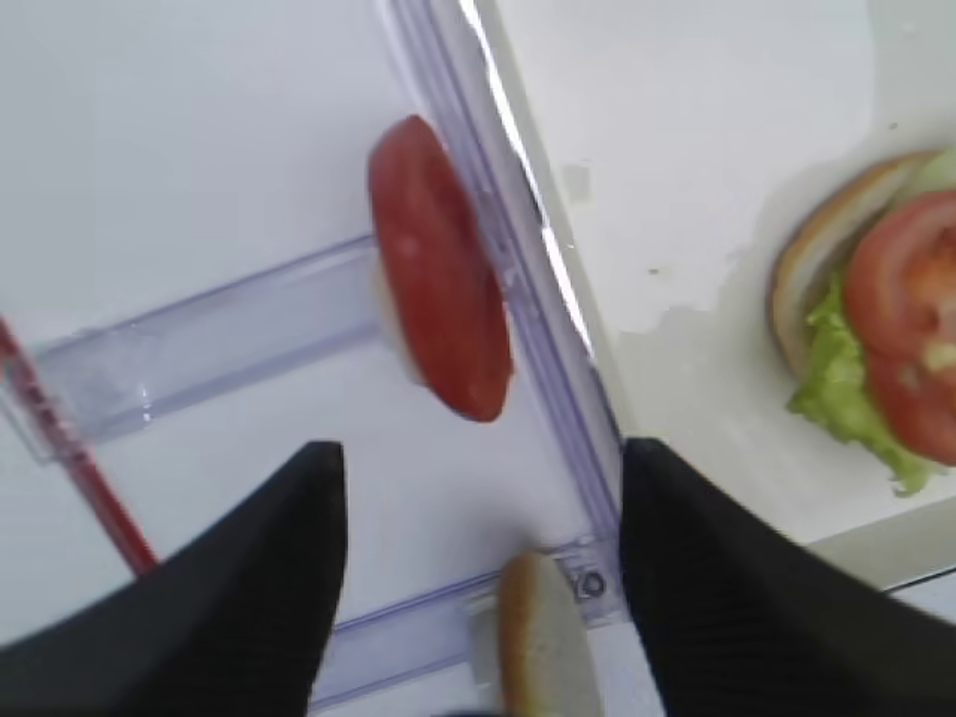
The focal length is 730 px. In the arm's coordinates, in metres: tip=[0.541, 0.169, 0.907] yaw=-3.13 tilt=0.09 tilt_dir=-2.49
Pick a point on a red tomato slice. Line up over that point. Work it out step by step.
Red tomato slice: at (439, 272)
Going straight down, the gripper lands at: (461, 351)
Gap right in the image ≈ -0.005 m
Gap up in the image ≈ 0.020 m
Image right, in the arm's axes = (cos(yaw), sin(yaw)) = (cos(-3.13), sin(-3.13)) = (-1.000, -0.012)
Image up, in the arm's axes = (-sin(yaw), cos(yaw)) = (0.012, -1.000)
Move = gap right × image right + gap up × image up = -0.005 × (-1.000, -0.012) + 0.020 × (0.012, -1.000) = (0.005, -0.020) m
Target = tip + move = (0.541, 0.169) + (0.005, -0.020) = (0.546, 0.149) m
Length of the move = √(0.005² + (-0.020)²) = 0.021 m
Already lined up (within 0.02 m)? 0.021 ≥ 0.02, so no
